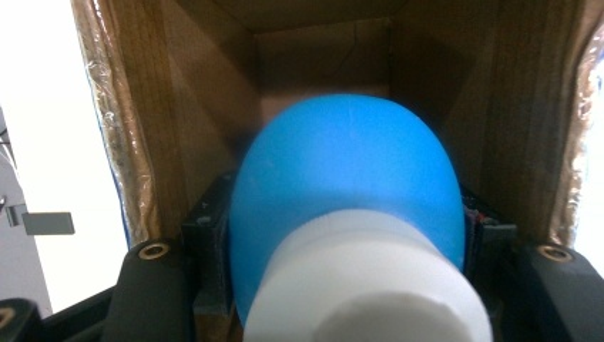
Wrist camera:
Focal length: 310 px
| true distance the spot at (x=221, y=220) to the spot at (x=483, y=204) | 6.7 cm |
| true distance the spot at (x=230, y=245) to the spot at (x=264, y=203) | 1.5 cm |
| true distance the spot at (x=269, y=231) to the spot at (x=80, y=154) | 26.9 cm |
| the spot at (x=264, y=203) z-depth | 7.2 cm |
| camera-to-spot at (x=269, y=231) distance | 7.1 cm |
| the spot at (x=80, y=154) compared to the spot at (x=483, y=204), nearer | the spot at (x=483, y=204) |
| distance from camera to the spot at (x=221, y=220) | 7.5 cm |
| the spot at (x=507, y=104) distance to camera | 8.4 cm |
